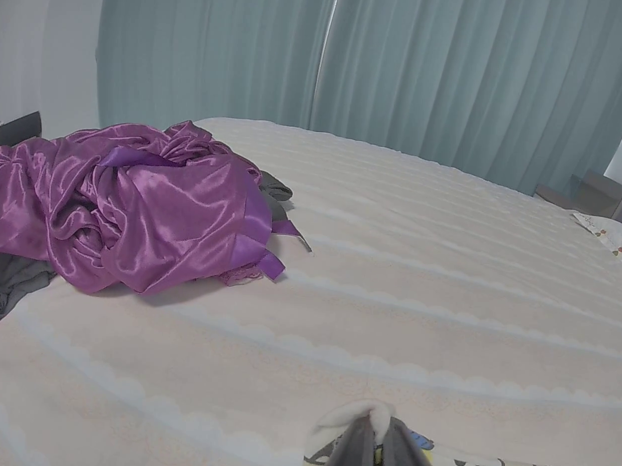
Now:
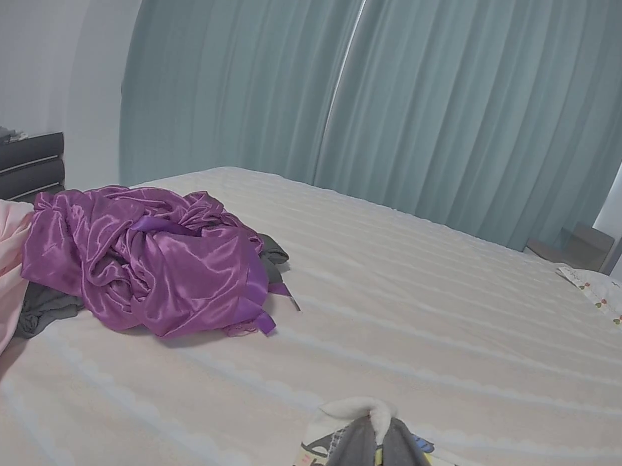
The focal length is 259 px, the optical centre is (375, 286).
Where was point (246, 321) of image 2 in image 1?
[247, 265]
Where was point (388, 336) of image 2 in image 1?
[416, 276]
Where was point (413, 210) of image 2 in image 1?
[417, 153]
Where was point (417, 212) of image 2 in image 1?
[422, 155]
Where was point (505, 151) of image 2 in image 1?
[514, 91]
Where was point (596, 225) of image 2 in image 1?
[608, 173]
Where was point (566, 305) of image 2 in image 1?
[585, 251]
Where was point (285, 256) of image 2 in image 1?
[288, 193]
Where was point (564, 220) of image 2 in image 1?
[574, 167]
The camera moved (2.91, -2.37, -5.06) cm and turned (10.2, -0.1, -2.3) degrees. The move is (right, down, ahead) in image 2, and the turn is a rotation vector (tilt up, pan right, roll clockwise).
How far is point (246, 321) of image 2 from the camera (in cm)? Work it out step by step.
In image 1: (247, 265)
Lens distortion: too large to triangulate
Depth by eye ≈ 26.5 cm
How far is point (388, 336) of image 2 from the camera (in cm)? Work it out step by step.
In image 1: (416, 276)
Lens distortion: small
Without the rotation = (416, 276) rotated by (-10.2, 0.1, 2.3) degrees = (416, 324)
Parallax in x = 416 - 388 = 28 px
Pixels from centre = 416 - 375 = 41 px
Depth = (focal length · move right - pixels from centre · move ahead) / parallax = (259 · 2.91 - 41 · (-5.06)) / 28 = (753.69 - (-207.46)) / 28 = 961.15 / 28 = 34.3 cm
